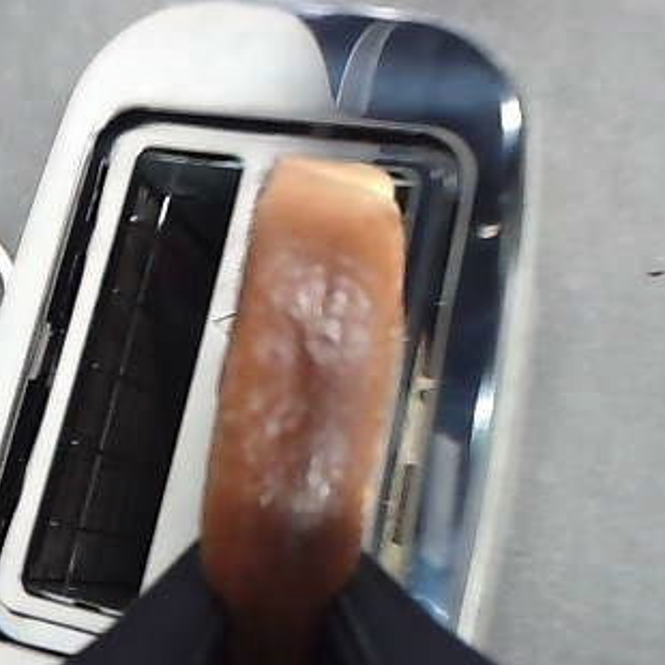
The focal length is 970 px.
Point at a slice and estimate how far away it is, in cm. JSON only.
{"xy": [299, 395], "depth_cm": 9.4}
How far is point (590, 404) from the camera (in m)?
0.431
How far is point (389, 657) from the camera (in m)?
0.089
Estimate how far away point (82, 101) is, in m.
0.318
